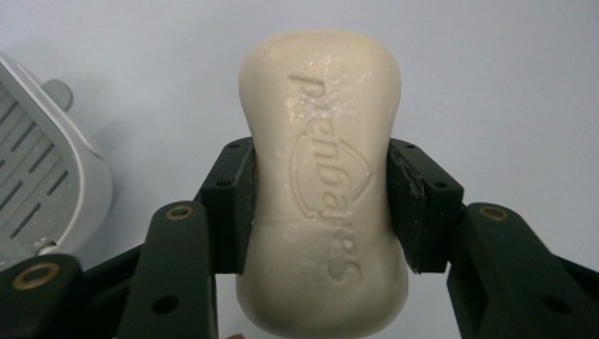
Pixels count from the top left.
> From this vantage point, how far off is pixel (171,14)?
0.221 m
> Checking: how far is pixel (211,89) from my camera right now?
0.209 m
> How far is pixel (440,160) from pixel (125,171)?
0.204 m
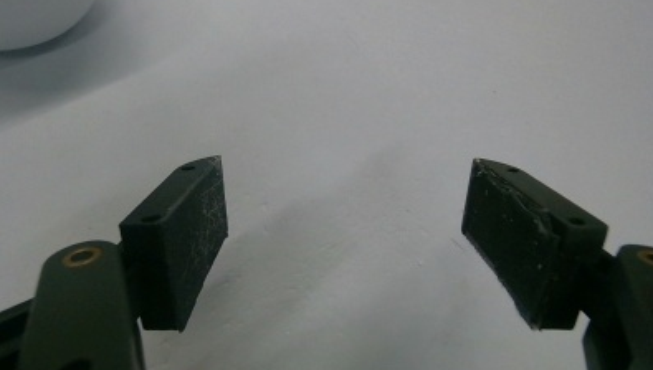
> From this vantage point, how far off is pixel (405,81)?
0.171 m
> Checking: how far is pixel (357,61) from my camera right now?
0.171 m
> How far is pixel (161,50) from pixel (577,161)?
0.197 m
